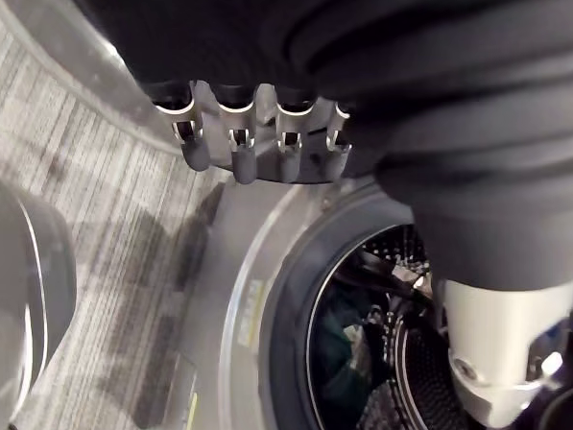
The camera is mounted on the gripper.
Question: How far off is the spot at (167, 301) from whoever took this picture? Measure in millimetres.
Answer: 556

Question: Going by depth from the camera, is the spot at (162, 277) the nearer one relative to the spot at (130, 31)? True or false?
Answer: False.

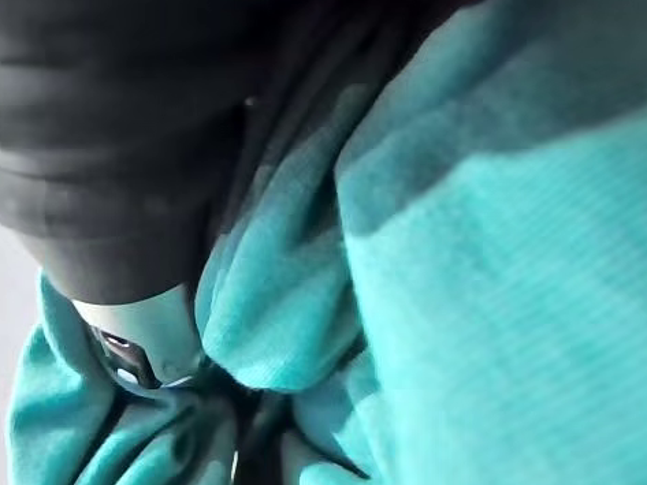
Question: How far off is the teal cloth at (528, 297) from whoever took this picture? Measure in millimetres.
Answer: 58

